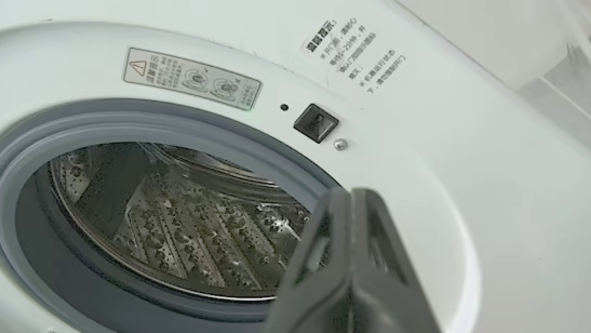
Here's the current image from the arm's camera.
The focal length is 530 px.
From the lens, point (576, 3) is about 75.8 centimetres away.
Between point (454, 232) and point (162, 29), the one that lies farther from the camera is point (454, 232).
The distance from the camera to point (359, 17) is 27.2 centimetres.
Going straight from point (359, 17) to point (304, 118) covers 8.8 centimetres.
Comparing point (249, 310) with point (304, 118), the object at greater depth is point (249, 310).
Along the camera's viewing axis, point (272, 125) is 35.1 centimetres out.
